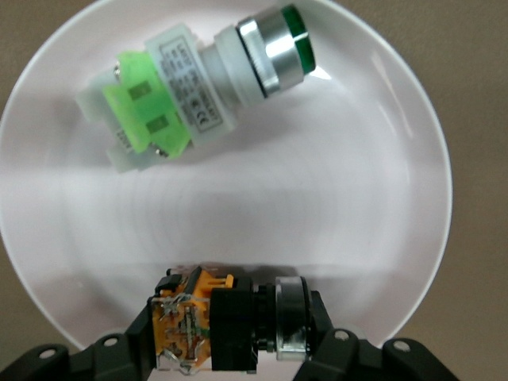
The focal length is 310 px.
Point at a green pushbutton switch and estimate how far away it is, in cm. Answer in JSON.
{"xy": [202, 87], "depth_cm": 9.8}
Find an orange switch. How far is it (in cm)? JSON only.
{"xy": [205, 329], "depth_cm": 12.3}
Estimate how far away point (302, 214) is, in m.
0.141
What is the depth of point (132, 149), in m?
0.112
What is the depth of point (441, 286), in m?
0.152
